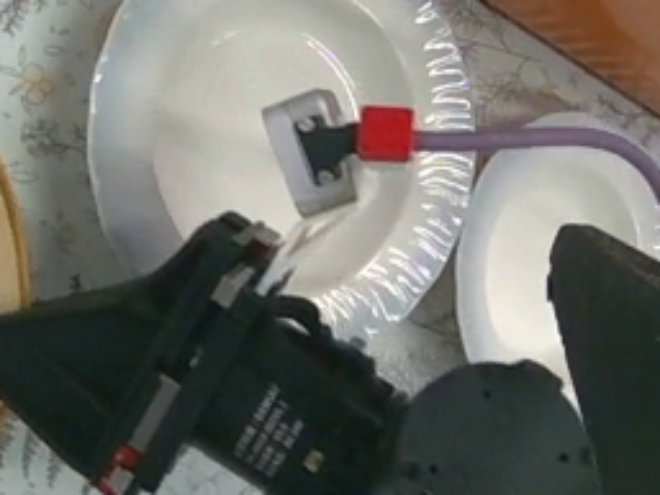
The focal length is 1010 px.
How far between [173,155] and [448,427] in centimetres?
22.0

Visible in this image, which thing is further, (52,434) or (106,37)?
(106,37)

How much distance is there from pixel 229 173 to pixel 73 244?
81mm

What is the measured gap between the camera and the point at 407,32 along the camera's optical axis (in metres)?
0.49

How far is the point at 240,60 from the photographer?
47.2 centimetres

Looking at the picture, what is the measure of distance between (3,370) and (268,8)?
0.671ft

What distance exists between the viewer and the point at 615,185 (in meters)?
0.60

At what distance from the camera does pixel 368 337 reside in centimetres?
49.8

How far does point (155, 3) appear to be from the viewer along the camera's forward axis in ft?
1.37

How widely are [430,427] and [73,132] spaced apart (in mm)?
229

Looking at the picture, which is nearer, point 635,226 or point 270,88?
point 270,88

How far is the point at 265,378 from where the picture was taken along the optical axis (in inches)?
13.83

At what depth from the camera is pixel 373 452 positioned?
351mm

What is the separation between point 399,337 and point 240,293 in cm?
23.3

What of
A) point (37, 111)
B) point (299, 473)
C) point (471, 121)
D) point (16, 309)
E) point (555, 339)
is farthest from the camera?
point (555, 339)

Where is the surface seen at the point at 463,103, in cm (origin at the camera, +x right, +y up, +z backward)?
(6.8, 7.4, -51.5)

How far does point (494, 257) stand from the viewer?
574 millimetres

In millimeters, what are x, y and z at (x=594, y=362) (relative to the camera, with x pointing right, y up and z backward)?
(34, -15, -137)

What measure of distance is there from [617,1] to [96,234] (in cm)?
26.4

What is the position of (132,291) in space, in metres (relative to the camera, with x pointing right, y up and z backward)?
(-0.070, -0.015, -0.356)

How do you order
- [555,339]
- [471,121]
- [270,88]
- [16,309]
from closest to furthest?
[16,309] < [270,88] < [471,121] < [555,339]

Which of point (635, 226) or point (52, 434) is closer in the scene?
point (52, 434)

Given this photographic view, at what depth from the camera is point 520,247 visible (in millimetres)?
585
